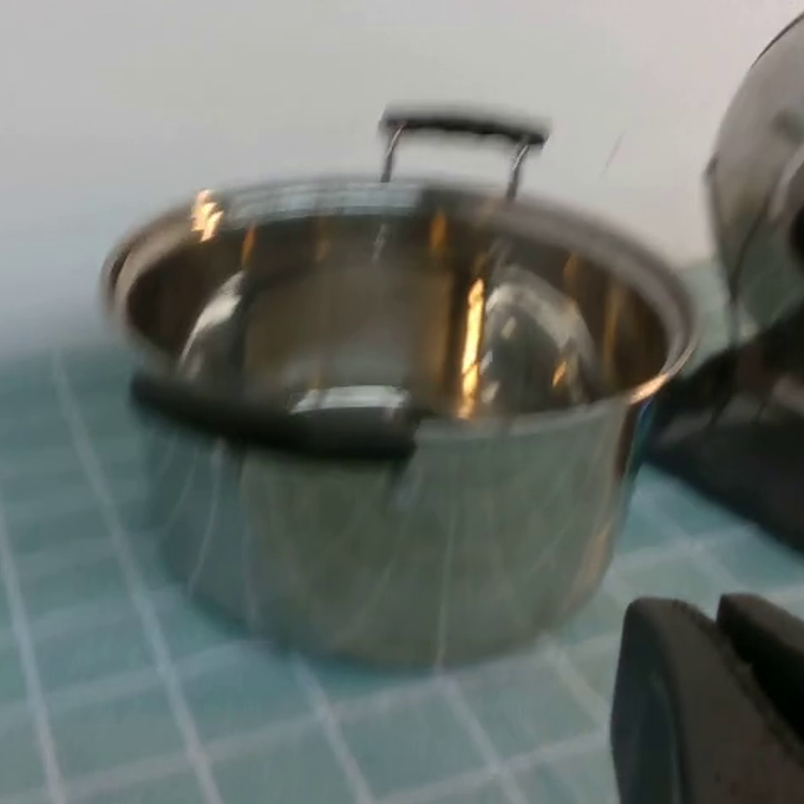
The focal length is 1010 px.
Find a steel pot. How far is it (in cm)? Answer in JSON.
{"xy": [396, 384], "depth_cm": 55.8}
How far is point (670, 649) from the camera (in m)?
0.10
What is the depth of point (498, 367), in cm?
53.0
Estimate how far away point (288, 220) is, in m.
0.51
